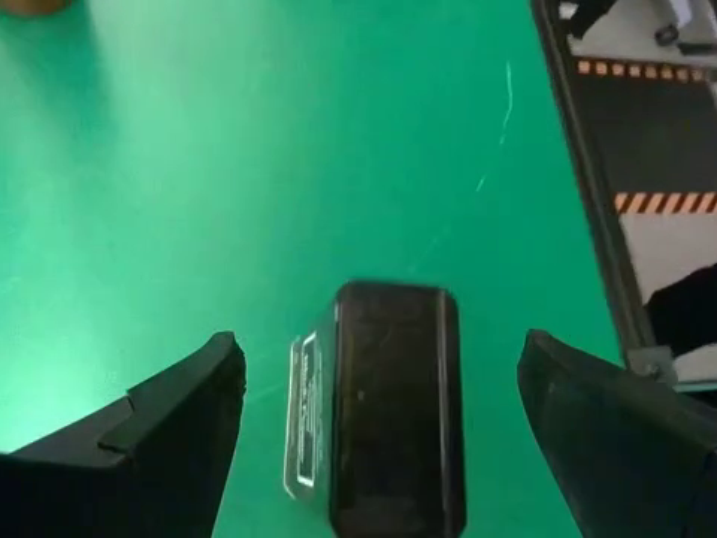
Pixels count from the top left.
Q: Point x=115, y=332 is how far from the camera? (Unit: cm) Leave out the unit.
A: 17.2
Q: Depth ordering question: point x=640, y=441 in front of point x=423, y=214 relative to the camera? Reply YES or NO.
A: YES
Q: Straight-line distance, point x=386, y=35 to point x=324, y=393? (Unit: cm) Leave out the unit.
A: 20.3
Q: distance camera point x=474, y=153
(Unit: cm) Leave out the unit.
A: 24.1
Q: Work out which of point x=386, y=35 and point x=70, y=165 is closer to the camera.
A: point x=70, y=165
Q: What is the depth value of point x=324, y=393? (Unit: cm) Leave out the unit.
A: 11.6
